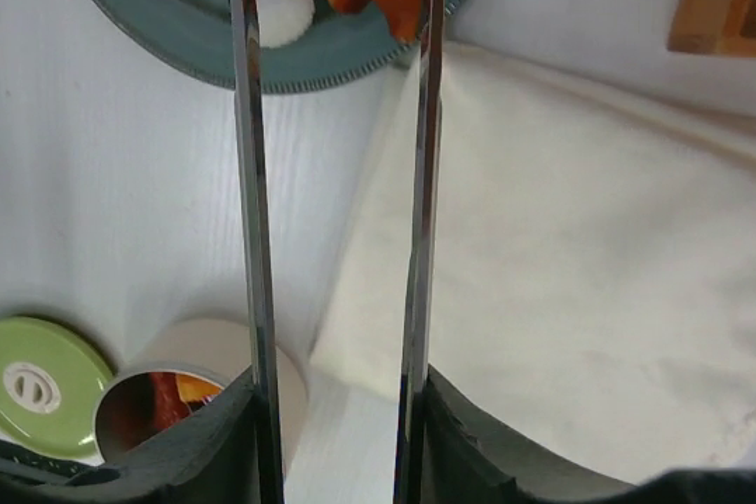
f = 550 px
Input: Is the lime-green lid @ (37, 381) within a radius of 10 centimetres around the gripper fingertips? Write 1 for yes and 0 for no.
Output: 0
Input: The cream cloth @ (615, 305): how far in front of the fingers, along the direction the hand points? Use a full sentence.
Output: The approach-axis offset between the TCP and the cream cloth is 9.1 centimetres.
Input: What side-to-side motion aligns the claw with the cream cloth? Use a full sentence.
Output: I need to move sideways to line up with the cream cloth, and the move is 13.6 centimetres right.
